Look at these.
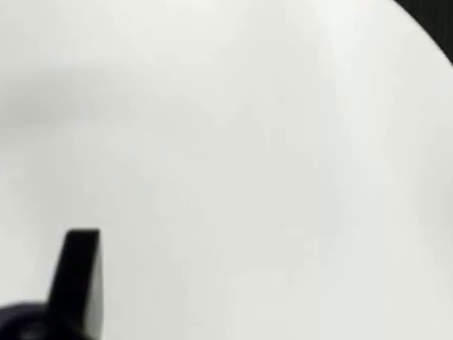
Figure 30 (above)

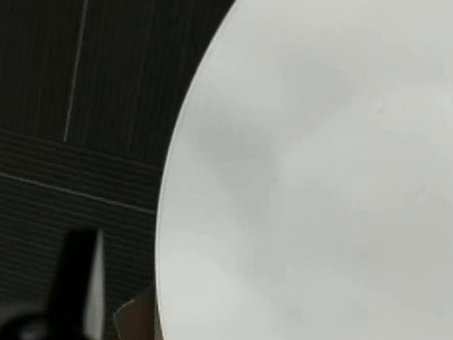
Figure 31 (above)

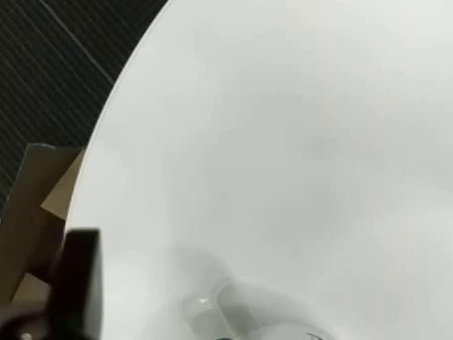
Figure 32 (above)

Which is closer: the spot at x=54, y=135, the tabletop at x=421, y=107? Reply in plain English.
The tabletop at x=421, y=107, by the look of it.
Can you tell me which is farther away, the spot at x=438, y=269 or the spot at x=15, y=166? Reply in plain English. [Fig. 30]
I think the spot at x=438, y=269.
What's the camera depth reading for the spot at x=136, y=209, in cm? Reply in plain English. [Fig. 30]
Maybe 53.1 cm.
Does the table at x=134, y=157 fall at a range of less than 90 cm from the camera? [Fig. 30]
yes
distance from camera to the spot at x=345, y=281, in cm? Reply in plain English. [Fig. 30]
It's 59.5 cm away.
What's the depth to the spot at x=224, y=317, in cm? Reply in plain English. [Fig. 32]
The spot at x=224, y=317 sits about 42.3 cm away.
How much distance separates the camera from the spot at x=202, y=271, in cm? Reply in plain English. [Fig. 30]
Maybe 55.7 cm.
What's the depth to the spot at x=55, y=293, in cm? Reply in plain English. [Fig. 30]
The spot at x=55, y=293 sits about 12.8 cm away.
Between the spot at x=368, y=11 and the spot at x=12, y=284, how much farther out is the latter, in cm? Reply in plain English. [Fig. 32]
Close to 65.5 cm.
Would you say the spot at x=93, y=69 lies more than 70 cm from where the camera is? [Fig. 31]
yes
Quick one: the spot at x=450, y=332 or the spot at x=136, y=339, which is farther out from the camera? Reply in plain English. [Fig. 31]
My answer is the spot at x=136, y=339.
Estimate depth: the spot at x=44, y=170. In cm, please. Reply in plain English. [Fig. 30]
50.5 cm from the camera.
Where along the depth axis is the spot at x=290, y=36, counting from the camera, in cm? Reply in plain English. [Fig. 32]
I'd estimate 40.1 cm.
